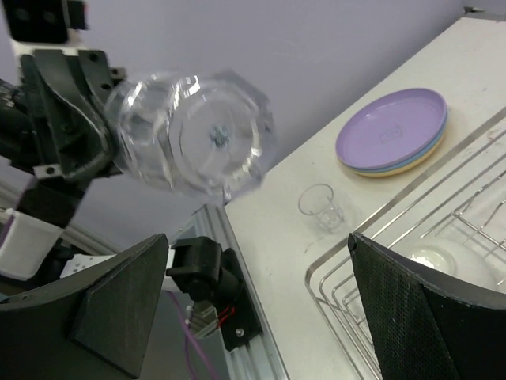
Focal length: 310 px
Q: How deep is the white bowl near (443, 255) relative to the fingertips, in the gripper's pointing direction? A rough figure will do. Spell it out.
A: Eight centimetres.
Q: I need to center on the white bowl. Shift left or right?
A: Right.
